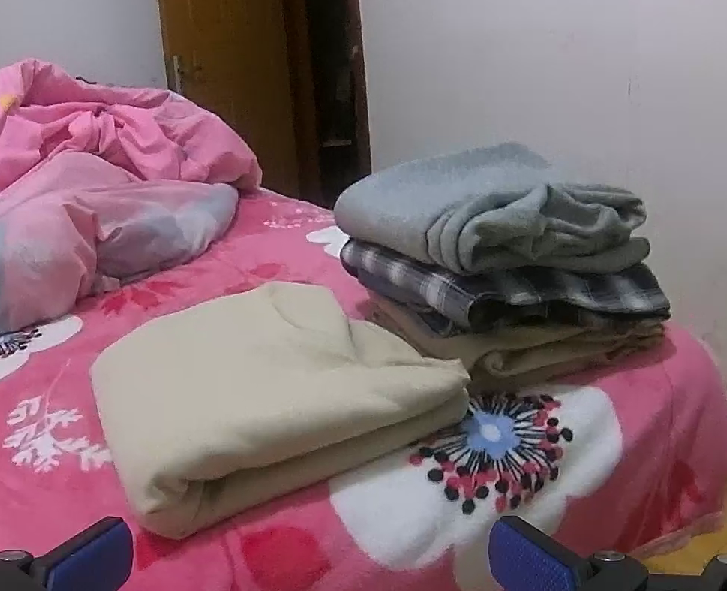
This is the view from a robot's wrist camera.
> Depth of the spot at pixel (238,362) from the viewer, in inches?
14.4 inches.
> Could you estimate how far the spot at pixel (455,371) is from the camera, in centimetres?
37.5 centimetres.
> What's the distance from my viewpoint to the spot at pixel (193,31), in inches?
92.5 inches.
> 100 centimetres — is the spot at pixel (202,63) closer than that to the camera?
No.
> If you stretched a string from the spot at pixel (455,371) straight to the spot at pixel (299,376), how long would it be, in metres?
0.106 metres.
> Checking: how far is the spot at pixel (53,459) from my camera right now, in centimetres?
35.3 centimetres.
